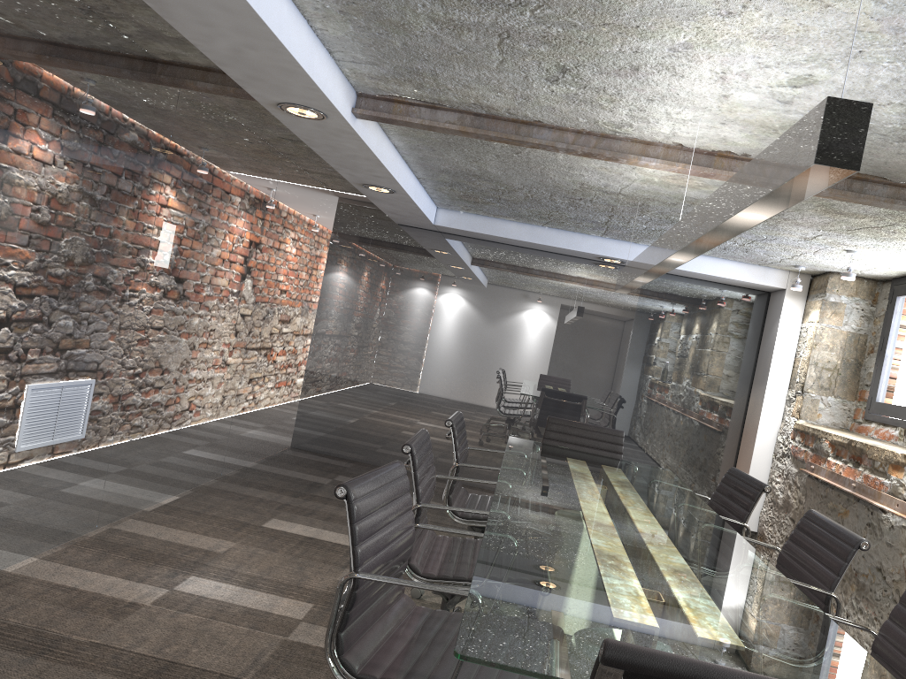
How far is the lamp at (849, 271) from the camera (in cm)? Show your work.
Edges: (850, 249), (848, 281)
Actual size ≈ 19.2 cm
Apparent size = √((850 − 848)² + (281 − 249)²) = 32 px
Focal length ≈ 780 px
Depth = focal length × actual size / apparent size = 780 × 19.2 / 32 = 468.0 cm
